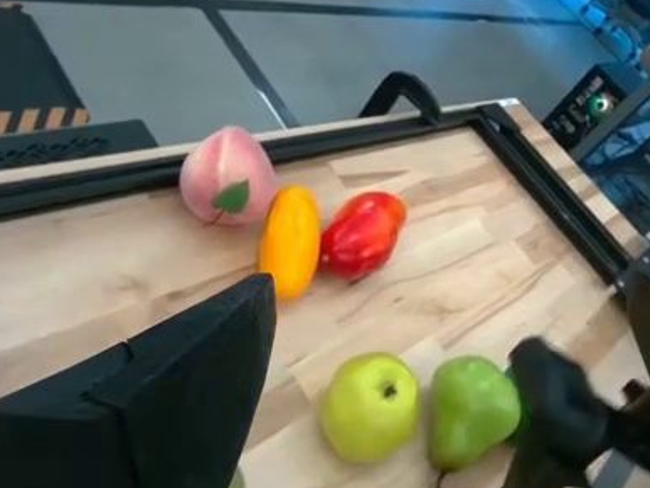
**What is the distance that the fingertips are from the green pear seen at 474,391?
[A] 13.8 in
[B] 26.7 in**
[A] 13.8 in

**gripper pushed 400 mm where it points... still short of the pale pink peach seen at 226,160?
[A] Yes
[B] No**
[B] No

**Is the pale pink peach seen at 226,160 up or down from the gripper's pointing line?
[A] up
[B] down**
[B] down

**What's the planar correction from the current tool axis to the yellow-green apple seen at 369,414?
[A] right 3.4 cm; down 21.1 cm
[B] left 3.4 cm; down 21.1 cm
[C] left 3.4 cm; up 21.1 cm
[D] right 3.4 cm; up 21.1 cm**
[B] left 3.4 cm; down 21.1 cm

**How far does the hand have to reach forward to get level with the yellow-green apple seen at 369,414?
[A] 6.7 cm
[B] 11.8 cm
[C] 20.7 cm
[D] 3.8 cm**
[C] 20.7 cm

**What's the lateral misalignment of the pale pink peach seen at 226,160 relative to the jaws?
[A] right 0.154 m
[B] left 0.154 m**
[B] left 0.154 m

